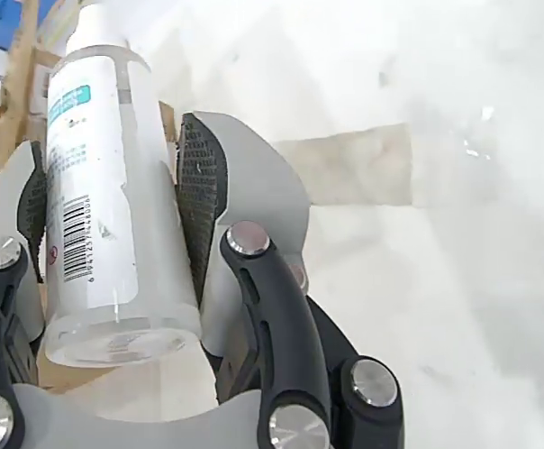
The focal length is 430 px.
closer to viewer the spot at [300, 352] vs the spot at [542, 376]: The spot at [300, 352].
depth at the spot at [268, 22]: 0.37 metres.
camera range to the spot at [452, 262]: 0.24 metres.
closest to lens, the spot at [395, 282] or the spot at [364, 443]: The spot at [364, 443].
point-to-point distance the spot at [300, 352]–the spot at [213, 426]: 0.02 metres.
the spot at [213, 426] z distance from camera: 0.07 metres.
